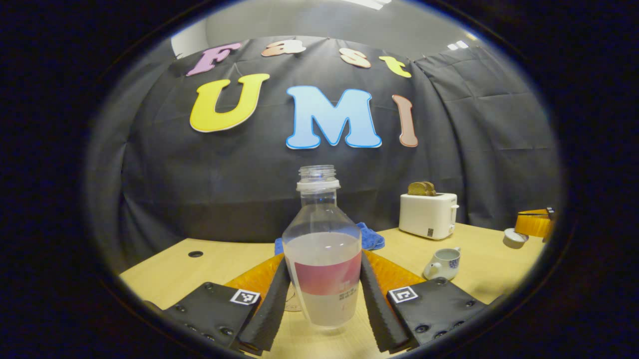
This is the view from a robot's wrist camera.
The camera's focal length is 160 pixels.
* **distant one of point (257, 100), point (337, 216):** Point (257, 100).
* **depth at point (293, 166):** 18 inches.
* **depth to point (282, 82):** 17 inches.
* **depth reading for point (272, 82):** 17 inches.
